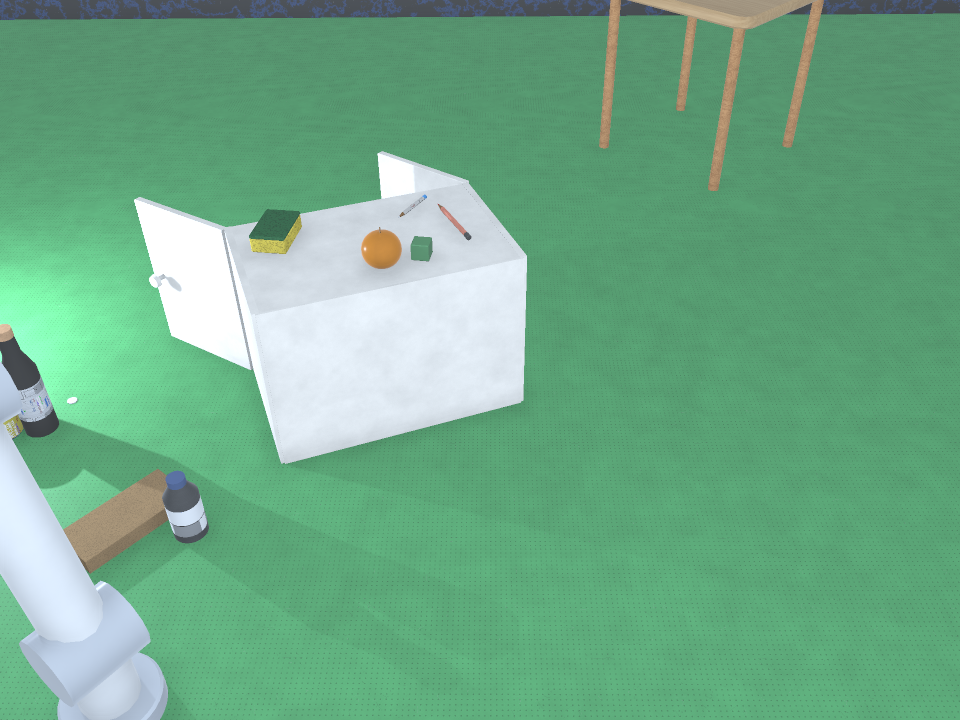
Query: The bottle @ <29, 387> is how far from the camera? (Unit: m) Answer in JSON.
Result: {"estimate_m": 1.63}
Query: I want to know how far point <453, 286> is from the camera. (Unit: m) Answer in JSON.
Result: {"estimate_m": 1.54}
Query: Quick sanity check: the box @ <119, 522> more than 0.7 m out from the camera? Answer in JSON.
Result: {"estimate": true}
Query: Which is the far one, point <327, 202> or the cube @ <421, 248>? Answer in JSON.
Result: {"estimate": "point <327, 202>"}
